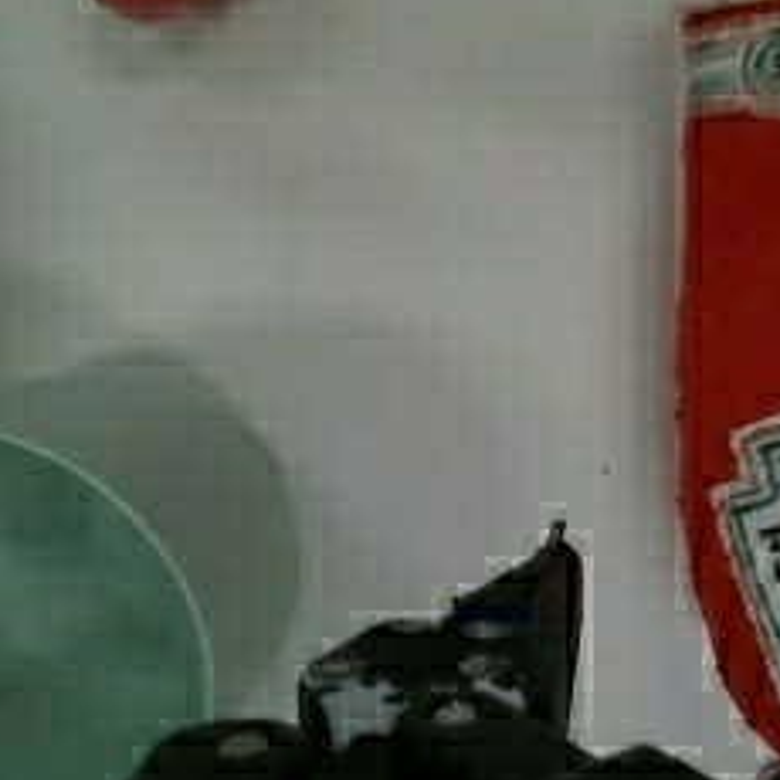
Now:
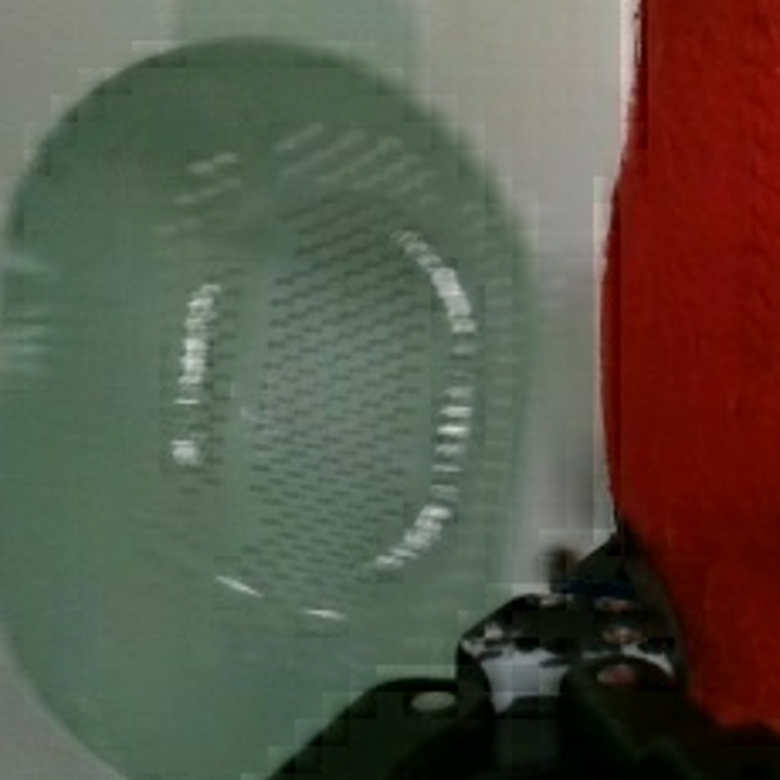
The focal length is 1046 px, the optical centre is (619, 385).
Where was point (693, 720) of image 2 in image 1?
on the gripper
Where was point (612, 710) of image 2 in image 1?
on the gripper
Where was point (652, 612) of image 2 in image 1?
on the gripper
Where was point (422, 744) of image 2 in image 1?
on the gripper
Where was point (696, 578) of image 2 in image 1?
moved
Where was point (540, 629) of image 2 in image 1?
on the gripper
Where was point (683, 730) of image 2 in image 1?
on the gripper
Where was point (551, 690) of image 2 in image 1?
on the gripper
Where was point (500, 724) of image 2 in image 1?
on the gripper
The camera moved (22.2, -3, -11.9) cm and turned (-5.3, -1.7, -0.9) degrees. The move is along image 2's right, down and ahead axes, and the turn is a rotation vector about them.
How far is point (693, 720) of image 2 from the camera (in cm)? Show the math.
Same point in image 1: it moves with the camera, so can't triangulate
Depth: about 10.1 cm
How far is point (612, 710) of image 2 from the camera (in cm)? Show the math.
Same point in image 1: it moves with the camera, so can't triangulate
Depth: about 10.3 cm
